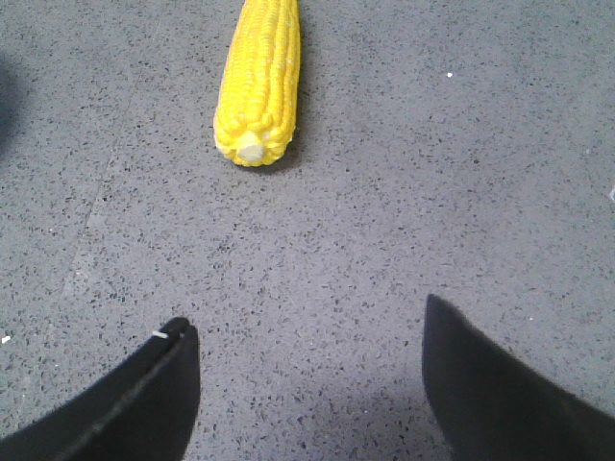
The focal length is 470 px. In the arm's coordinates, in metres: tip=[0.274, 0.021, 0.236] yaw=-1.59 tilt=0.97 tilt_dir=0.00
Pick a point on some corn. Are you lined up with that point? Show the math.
Corn: pixel (259, 82)
Where the gripper would land if lowered vertically: (325, 443)
Gap right in the picture ≈ -0.031 m
Gap up in the picture ≈ 0.184 m
Picture right, in the arm's axes = (cos(yaw), sin(yaw)) = (cos(-1.59), sin(-1.59)) = (-0.019, -1.000)
Picture up, in the arm's axes = (-sin(yaw), cos(yaw)) = (1.000, -0.019)
Move = gap right × picture right + gap up × picture up = -0.031 × (-0.019, -1.000) + 0.184 × (1.000, -0.019) = (0.185, 0.028) m
Goal = tip + move = (0.274, 0.021) + (0.185, 0.028) = (0.459, 0.049) m
Length of the move = √(0.185² + 0.028²) = 0.187 m
Lined up (within 0.02 m)? 0.187 ≥ 0.02, so no
